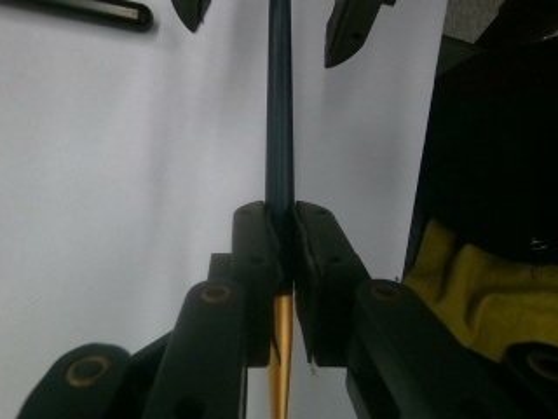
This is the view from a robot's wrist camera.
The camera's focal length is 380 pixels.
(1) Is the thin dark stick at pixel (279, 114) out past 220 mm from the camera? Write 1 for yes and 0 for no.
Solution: 0
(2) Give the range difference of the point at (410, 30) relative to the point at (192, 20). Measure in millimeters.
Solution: 81
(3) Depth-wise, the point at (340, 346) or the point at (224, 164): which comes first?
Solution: point at (340, 346)
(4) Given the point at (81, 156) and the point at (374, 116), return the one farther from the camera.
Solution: point at (374, 116)
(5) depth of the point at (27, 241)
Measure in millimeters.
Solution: 143
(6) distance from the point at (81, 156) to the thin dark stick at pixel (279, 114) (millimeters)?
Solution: 101
